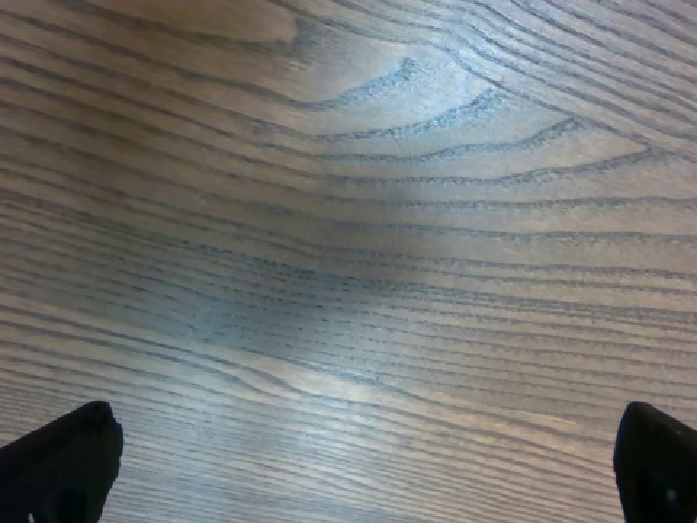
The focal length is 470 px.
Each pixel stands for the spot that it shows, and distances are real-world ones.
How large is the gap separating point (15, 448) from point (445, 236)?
14.1 centimetres

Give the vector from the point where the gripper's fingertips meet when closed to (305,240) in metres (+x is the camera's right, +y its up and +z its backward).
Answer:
(-0.014, 0.042, -0.076)

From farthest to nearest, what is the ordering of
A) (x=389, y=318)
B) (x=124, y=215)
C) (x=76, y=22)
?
(x=389, y=318) → (x=124, y=215) → (x=76, y=22)

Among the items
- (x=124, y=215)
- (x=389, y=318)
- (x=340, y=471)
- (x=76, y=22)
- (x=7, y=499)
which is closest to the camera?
(x=7, y=499)

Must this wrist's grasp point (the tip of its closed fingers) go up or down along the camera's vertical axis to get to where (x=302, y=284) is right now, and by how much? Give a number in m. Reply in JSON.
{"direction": "up", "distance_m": 0.026}

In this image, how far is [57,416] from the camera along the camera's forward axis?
0.628 ft

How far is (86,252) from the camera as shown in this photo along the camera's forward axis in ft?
0.547

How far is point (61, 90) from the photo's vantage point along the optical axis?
14.7 centimetres

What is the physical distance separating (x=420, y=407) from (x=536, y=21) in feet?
0.500

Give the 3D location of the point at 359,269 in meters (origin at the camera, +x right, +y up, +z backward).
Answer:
(0.004, -0.003, -0.177)

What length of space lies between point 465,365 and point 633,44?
0.131 meters

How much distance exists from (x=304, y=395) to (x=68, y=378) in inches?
3.69

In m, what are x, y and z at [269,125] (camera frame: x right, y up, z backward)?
(-0.026, 0.045, -0.156)

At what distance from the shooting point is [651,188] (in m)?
0.174

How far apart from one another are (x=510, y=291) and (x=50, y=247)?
6.74 inches

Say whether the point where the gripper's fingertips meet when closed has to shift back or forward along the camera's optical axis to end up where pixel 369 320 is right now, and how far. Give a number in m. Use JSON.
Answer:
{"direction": "forward", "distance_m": 0.090}

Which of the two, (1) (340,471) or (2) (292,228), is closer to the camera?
(2) (292,228)

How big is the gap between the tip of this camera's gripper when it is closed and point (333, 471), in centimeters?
13.4

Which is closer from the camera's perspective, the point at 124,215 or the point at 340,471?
the point at 124,215

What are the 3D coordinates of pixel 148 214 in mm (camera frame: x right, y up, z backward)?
(-69, 16, -164)

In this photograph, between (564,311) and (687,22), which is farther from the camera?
(564,311)

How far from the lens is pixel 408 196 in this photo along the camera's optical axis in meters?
0.168

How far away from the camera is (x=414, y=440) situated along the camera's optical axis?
21.0cm

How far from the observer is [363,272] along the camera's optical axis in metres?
0.178

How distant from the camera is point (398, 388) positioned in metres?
0.199

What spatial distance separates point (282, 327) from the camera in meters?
0.184
